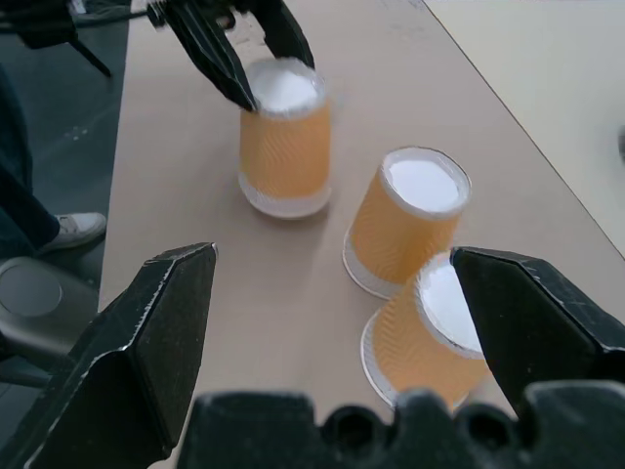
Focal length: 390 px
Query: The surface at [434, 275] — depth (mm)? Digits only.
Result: 190
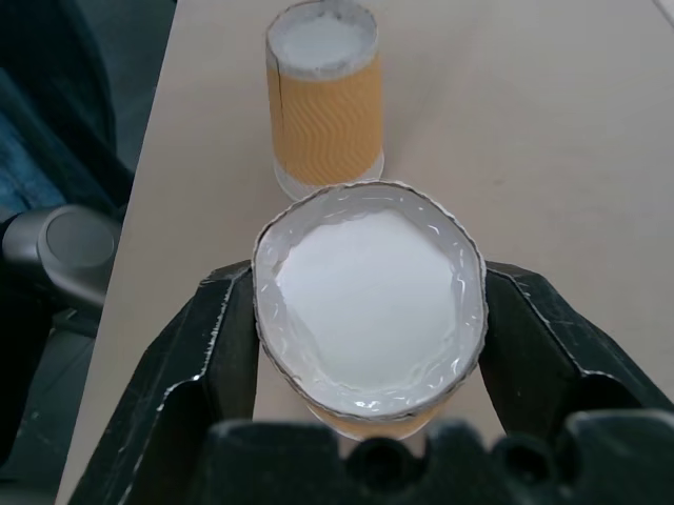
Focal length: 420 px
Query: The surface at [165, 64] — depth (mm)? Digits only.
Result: 322
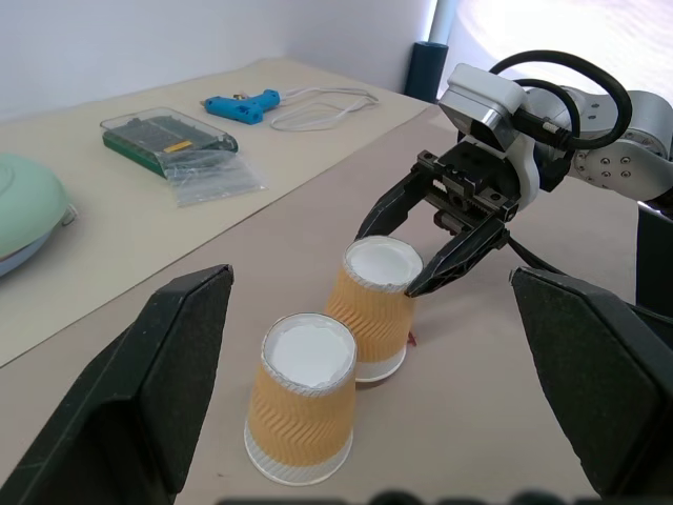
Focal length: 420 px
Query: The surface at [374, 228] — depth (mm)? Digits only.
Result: 312
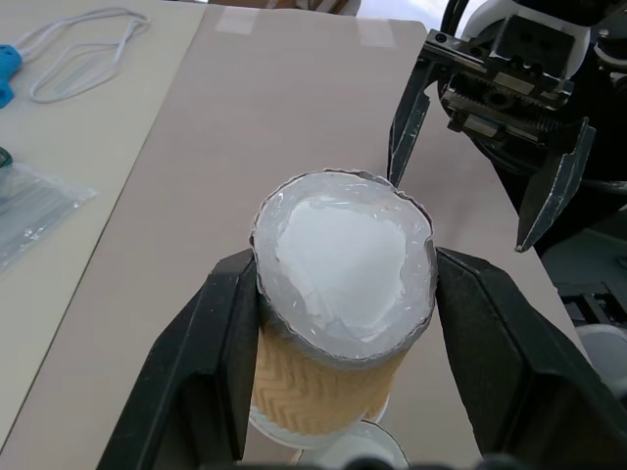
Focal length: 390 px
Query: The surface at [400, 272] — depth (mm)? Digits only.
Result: 93
